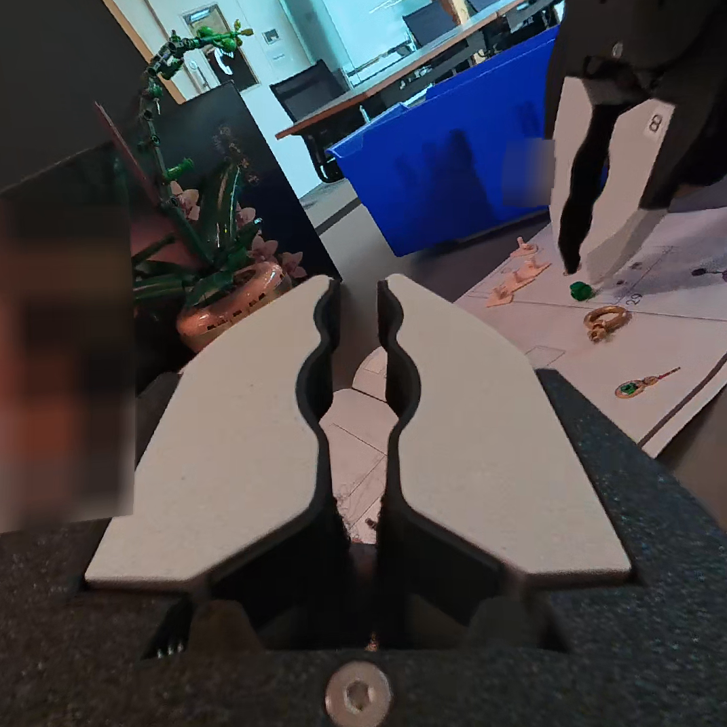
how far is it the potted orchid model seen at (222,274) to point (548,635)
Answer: 29.4 cm.
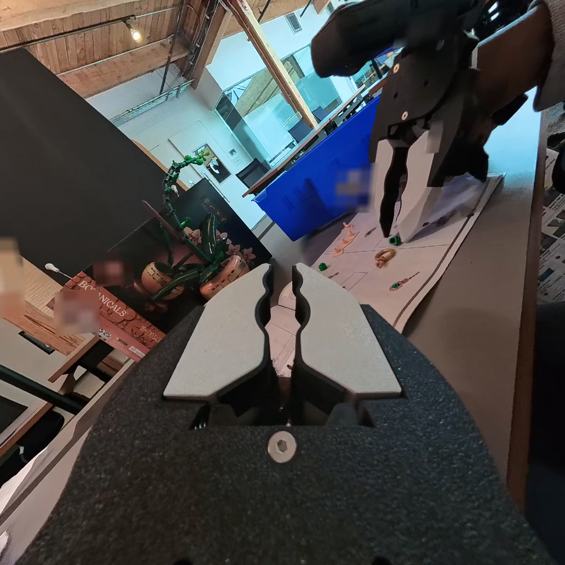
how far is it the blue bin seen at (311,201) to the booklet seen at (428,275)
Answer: 23.6 cm.
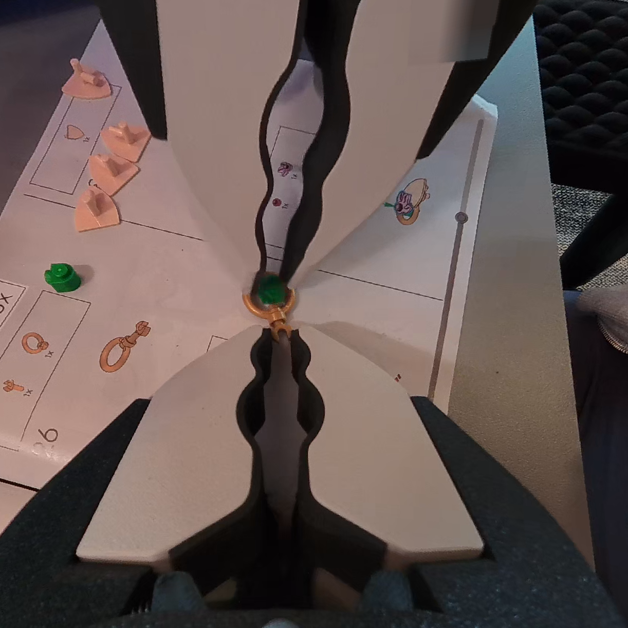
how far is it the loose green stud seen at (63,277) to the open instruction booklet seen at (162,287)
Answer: 3.3 cm.
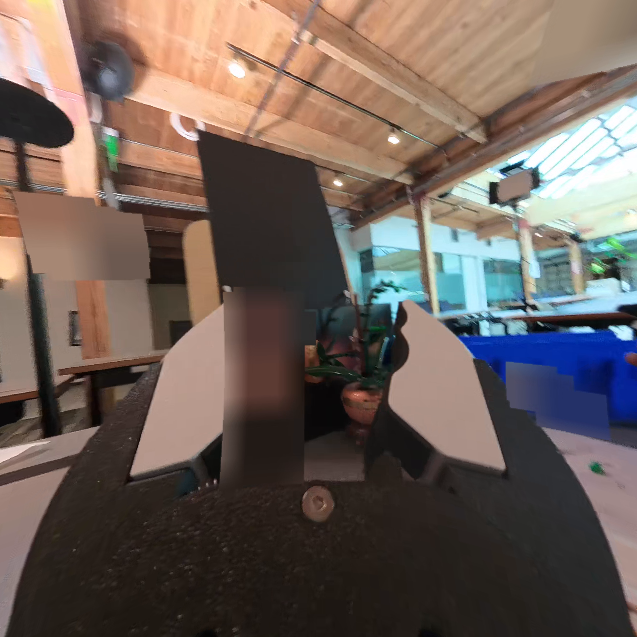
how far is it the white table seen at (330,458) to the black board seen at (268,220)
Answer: 45.2 cm.
